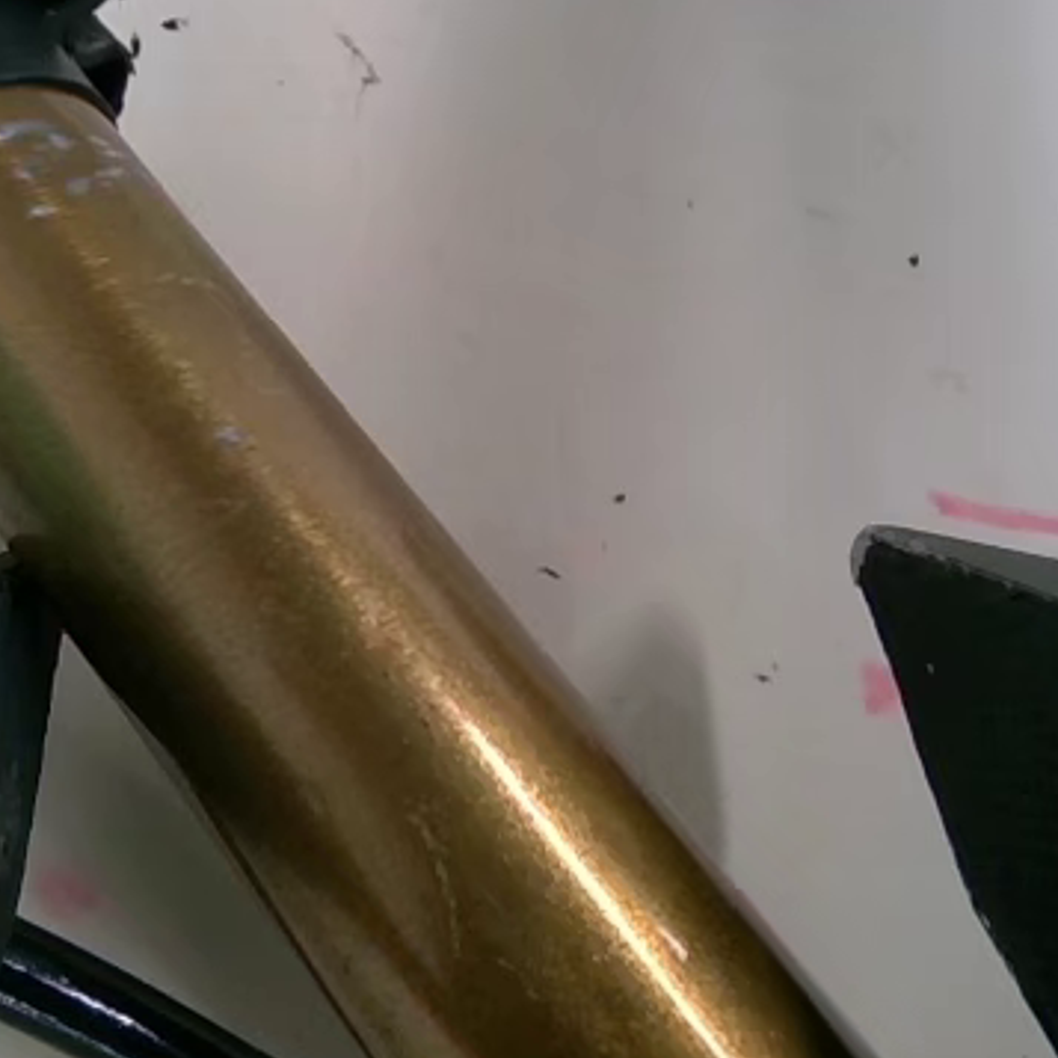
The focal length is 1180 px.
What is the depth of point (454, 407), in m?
0.121
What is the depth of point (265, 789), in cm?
8.0
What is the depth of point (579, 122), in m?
0.134
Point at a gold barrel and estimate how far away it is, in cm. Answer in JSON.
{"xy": [529, 952], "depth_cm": 7.1}
